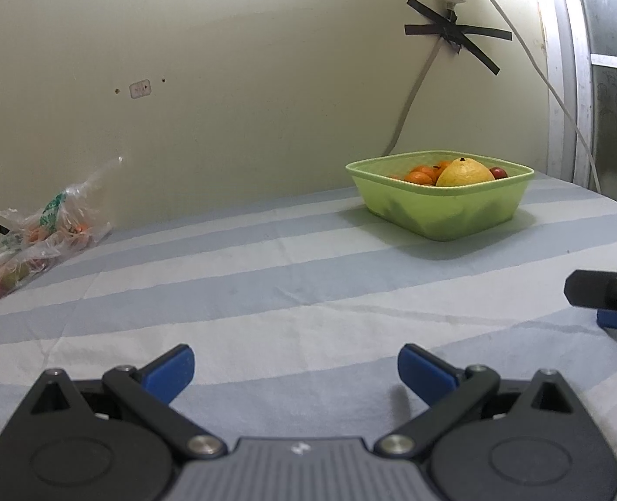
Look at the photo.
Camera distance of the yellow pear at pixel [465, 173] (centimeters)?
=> 27.3
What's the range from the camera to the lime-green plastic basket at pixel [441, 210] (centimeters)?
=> 25.5
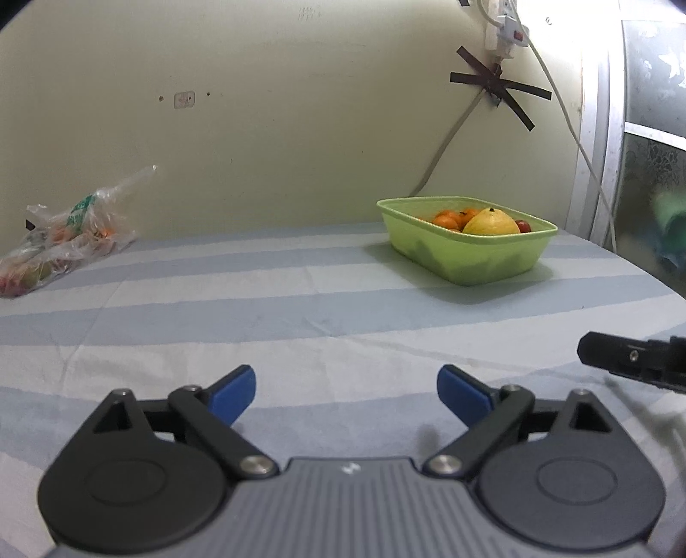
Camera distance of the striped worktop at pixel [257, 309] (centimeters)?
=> 25.0
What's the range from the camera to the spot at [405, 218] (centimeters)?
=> 30.6
